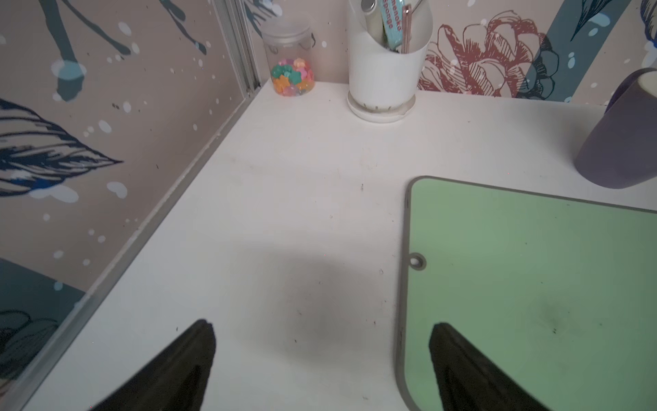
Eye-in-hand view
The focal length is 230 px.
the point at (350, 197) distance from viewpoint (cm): 30
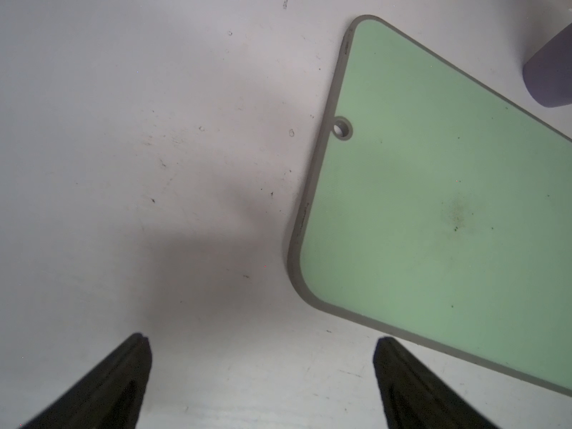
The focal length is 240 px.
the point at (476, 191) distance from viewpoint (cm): 22
